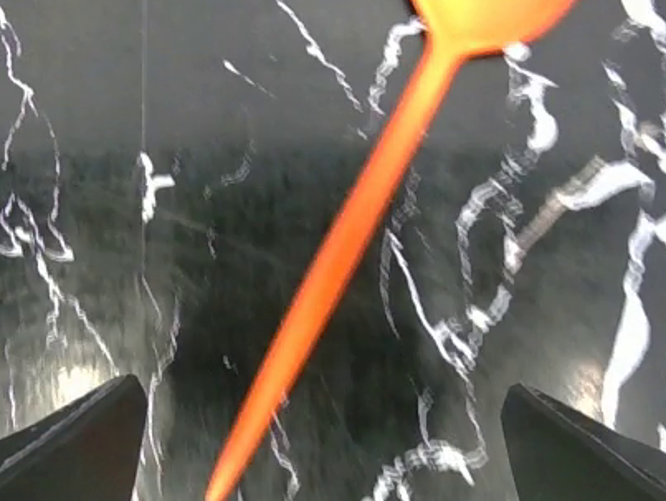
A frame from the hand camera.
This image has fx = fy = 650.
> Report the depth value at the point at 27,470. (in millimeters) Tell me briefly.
From the viewpoint of this photo, the point at 27,470 is 89 millimeters away.
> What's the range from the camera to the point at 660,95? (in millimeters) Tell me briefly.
The distance between the lens and the point at 660,95 is 174 millimeters.
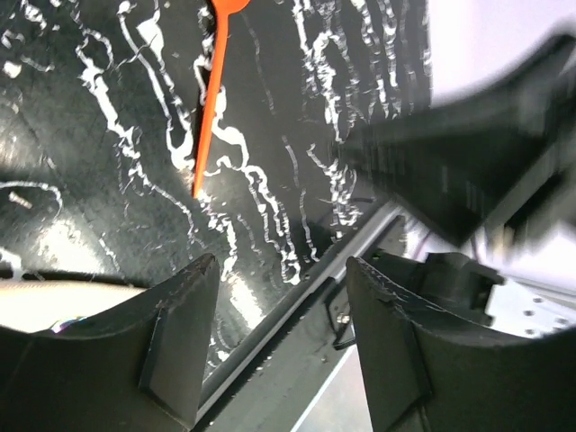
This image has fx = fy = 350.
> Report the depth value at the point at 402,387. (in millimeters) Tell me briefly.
From the viewpoint of this photo, the point at 402,387 is 77 millimeters away.
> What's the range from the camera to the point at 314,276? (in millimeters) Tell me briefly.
The distance between the lens and the point at 314,276 is 399 millimeters.
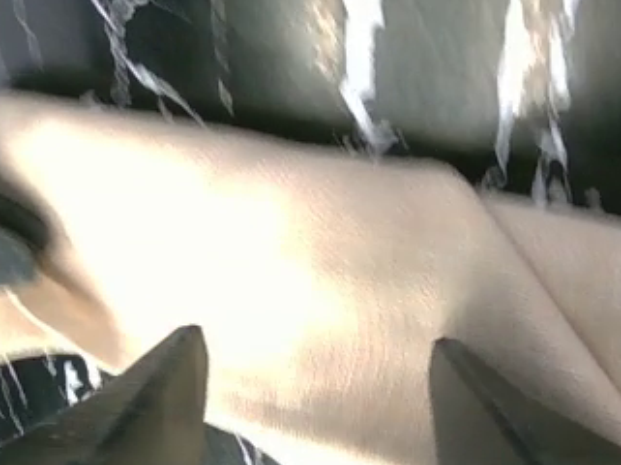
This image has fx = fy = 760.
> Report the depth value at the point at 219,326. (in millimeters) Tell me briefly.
From the viewpoint of this photo, the point at 219,326 is 196 millimeters away.
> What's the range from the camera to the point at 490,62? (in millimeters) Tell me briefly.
The distance between the lens and the point at 490,62 is 148 millimeters.
